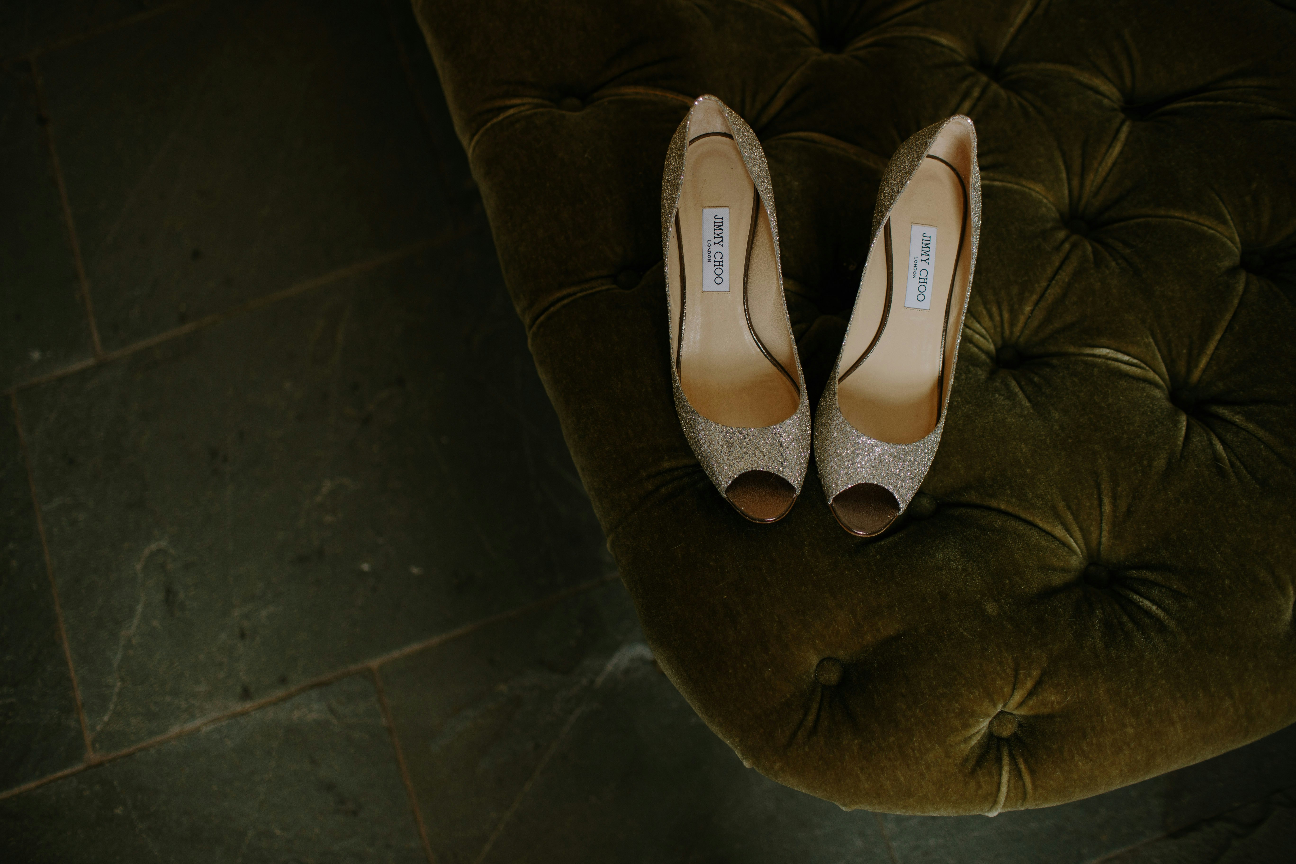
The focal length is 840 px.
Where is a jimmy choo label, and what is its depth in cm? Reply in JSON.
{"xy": [920, 267], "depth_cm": 44.0}
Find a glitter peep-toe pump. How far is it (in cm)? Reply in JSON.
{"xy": [731, 314], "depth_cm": 45.0}
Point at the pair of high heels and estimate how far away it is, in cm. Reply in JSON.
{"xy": [758, 337], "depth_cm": 44.7}
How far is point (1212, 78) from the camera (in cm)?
44.0
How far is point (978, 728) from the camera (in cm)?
37.2
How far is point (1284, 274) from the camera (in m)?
0.420
